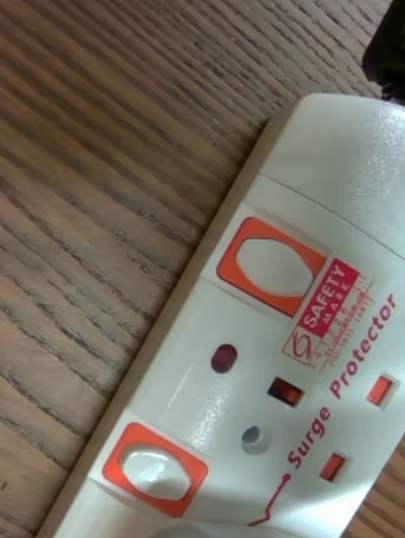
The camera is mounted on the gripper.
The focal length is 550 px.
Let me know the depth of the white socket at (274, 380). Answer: Depth: 0.126 metres.
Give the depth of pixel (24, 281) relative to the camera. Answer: The camera is 0.136 metres from pixel (24, 281).
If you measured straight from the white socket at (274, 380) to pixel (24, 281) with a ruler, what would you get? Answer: Somewhere around 0.066 metres.
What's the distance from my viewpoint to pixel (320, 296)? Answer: About 0.126 metres from the camera.
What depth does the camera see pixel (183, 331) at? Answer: About 0.125 metres.
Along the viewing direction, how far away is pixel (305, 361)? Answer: That's 0.127 metres.
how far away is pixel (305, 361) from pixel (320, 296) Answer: Approximately 0.016 metres.
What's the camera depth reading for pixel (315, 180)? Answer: Pixel (315, 180) sits about 0.127 metres away.
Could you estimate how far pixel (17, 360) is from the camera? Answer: 0.137 metres.
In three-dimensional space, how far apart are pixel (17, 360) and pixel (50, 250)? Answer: Straight line: 0.029 metres.
